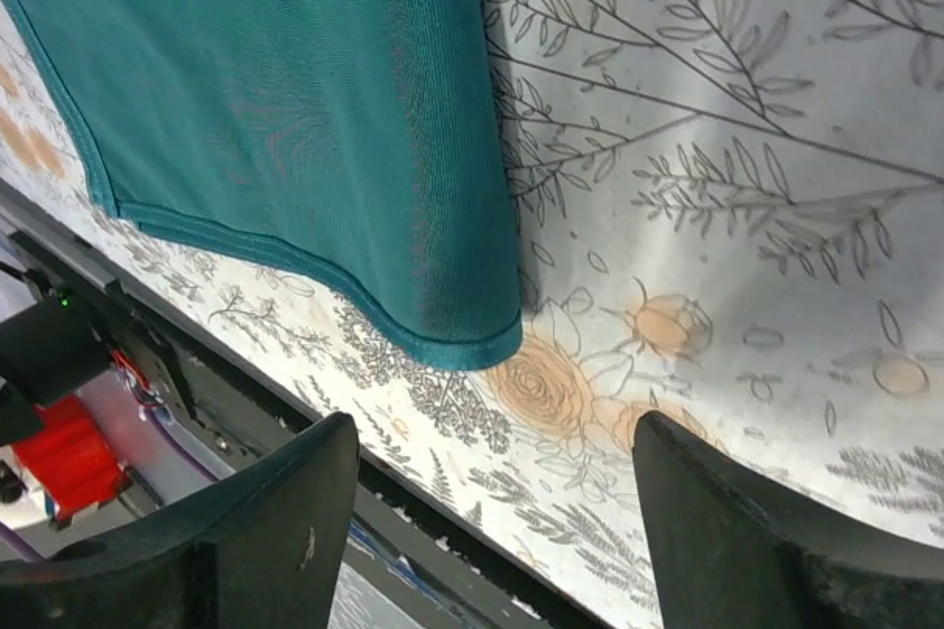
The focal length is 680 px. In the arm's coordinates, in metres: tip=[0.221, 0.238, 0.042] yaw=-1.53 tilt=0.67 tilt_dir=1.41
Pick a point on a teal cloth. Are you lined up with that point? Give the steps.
Teal cloth: pixel (270, 84)
Spot straight below the gripper: (585, 334)
Gap right in the image: about -0.106 m
Gap up in the image: about 0.039 m
Image right, in the arm's axes = (cos(yaw), sin(yaw)) = (cos(-1.53), sin(-1.53)) = (0.041, -0.999)
Image up, in the arm's axes = (-sin(yaw), cos(yaw)) = (0.999, 0.041)
Move = gap right * image right + gap up * image up = -0.106 * (0.041, -0.999) + 0.039 * (0.999, 0.041) = (0.035, 0.107) m
Goal = tip + move = (0.221, 0.238) + (0.035, 0.107) = (0.256, 0.345) m
Length of the move = sqrt(0.035^2 + 0.107^2) = 0.113 m
Lined up (within 0.02 m)? 0.113 >= 0.02, so no
